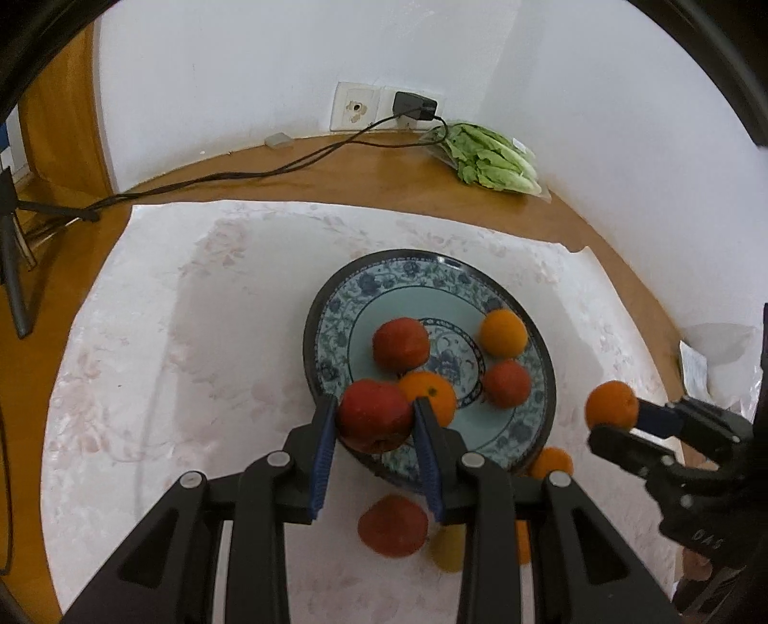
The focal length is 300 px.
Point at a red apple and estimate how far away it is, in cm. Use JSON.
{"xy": [374, 421], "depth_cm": 10.4}
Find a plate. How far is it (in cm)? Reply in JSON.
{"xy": [436, 289], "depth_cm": 22.3}
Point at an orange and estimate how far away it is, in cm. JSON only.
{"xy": [427, 384], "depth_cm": 14.4}
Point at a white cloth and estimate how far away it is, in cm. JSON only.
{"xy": [182, 371], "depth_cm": 14.7}
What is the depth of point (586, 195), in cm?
46.5
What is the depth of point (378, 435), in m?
0.10
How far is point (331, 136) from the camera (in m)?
0.40
